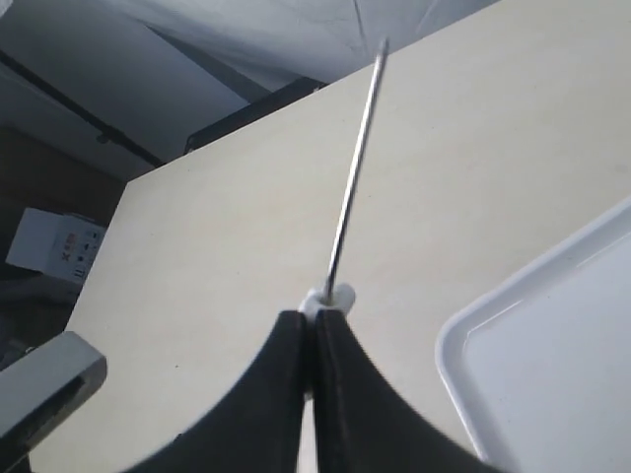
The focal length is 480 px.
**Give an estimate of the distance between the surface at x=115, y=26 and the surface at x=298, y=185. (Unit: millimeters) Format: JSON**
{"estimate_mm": 790}

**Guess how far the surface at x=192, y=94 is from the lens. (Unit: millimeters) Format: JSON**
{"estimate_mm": 1310}

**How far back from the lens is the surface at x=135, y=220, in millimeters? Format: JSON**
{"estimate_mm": 931}

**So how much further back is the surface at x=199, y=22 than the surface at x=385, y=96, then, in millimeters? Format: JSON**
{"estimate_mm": 265}

